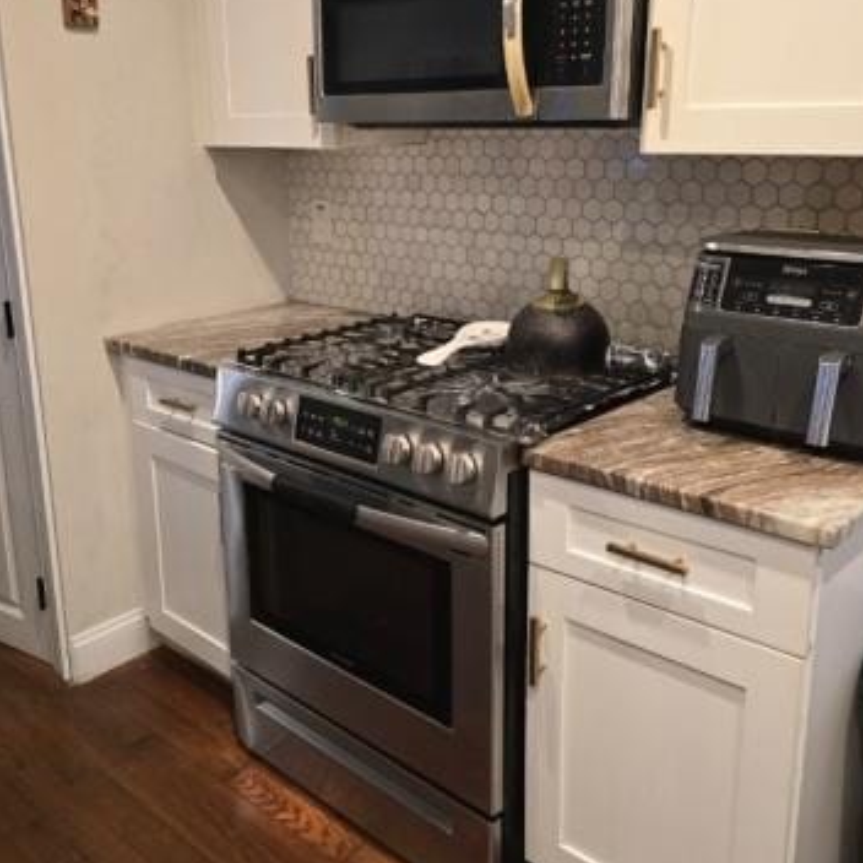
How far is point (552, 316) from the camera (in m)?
2.027
